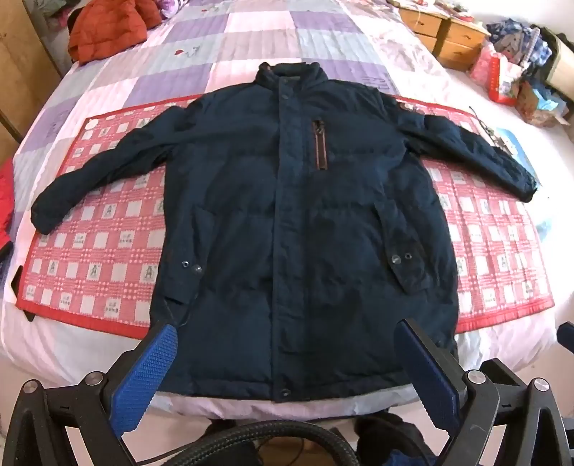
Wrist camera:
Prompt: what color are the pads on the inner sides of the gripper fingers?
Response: blue

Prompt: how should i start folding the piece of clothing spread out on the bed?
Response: fold both sleeves in over the front first, smoothing the fabric as you go.

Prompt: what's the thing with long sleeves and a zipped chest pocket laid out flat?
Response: a jacket

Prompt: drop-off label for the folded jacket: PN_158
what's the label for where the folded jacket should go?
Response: PN_158

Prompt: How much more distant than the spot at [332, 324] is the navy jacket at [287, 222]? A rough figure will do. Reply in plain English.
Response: The gap is 6 cm.

